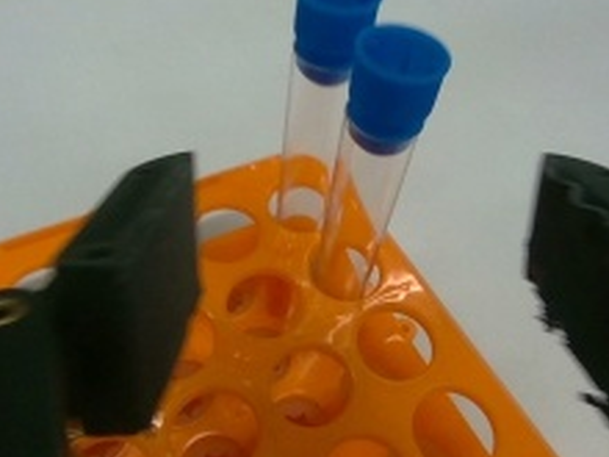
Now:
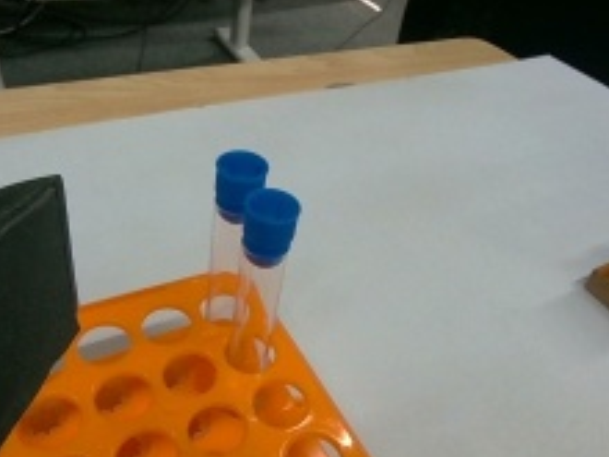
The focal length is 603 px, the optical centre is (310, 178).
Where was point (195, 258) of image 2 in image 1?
[251, 136]
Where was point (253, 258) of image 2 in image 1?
[363, 139]
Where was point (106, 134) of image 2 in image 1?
out of view
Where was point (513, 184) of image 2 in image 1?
out of view
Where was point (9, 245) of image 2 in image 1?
on the gripper
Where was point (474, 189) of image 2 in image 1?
[586, 37]
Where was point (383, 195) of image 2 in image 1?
[473, 47]
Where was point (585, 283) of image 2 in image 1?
out of view
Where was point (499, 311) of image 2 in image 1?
out of view
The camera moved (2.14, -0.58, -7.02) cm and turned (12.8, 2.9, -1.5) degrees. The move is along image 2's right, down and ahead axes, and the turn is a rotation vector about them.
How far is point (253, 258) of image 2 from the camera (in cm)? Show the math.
In image 1: (363, 139)
Lens distortion: small
Corrected for the turn = (363, 139) rotated by (-12.8, -2.9, 1.5) degrees = (332, 276)
Shift in x = 332 - 253 = 79 px
Pixels from centre = 332 - 310 = 22 px
Depth = (focal length * move right - pixels from centre * move ahead) / shift = (603 * 2.14 - 22 * (-7.02)) / 79 = (1290.42 - (-154.44)) / 79 = 1444.86 / 79 = 18.3 cm
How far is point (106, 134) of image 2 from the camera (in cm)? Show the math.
In image 1: out of view, so can't triangulate
Depth ≈ 39.5 cm
